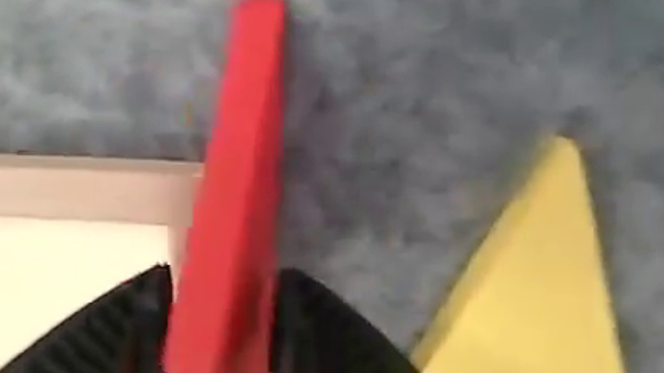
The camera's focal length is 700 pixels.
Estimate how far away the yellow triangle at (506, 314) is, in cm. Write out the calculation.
Actual size ≈ 3.5 cm
Opposite edges: (428, 330), (608, 295)
Apparent size = √((608 − 428)² + (330 − 295)²) = 183 px
Depth = focal length × actual size ÷ apparent size = 700 × 3.5 ÷ 183 = 13.4 cm
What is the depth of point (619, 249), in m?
0.141
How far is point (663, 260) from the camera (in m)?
0.141
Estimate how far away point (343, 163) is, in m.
0.137
